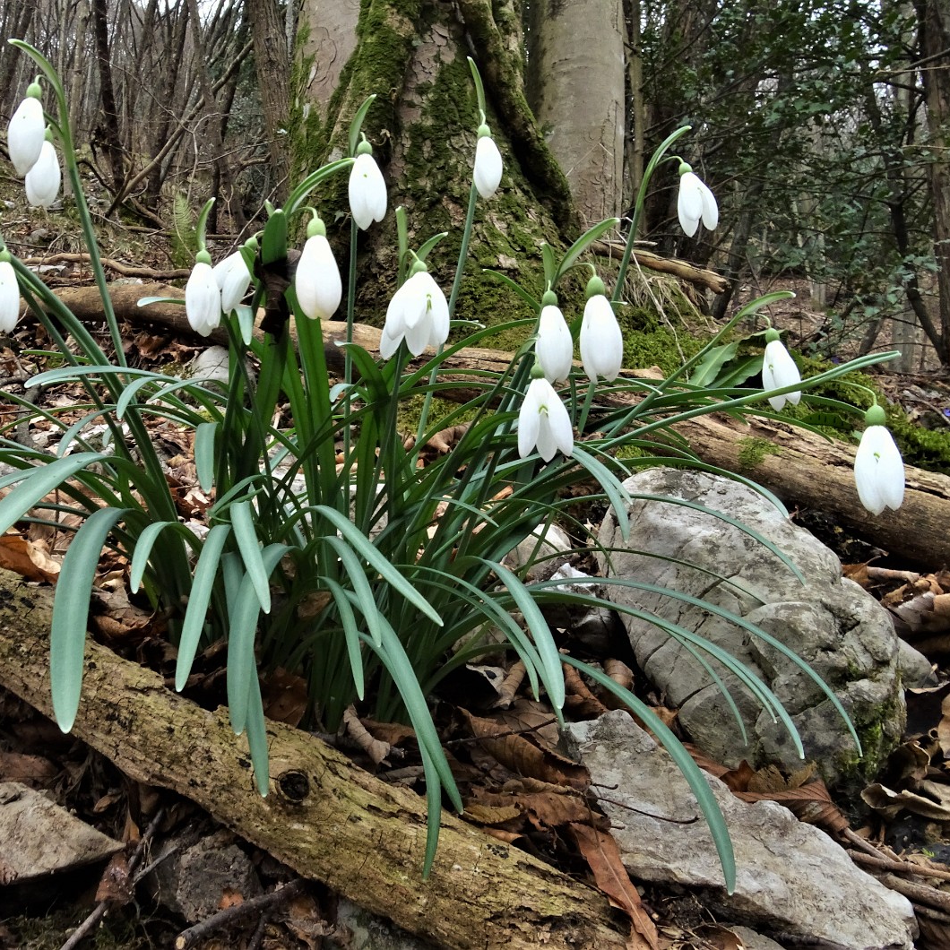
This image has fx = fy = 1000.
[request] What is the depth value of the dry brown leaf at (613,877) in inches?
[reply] 10.5
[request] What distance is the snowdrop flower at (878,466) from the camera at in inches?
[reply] 10.0
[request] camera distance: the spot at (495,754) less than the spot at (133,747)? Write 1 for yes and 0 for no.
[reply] 0
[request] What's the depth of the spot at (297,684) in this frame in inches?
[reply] 11.2
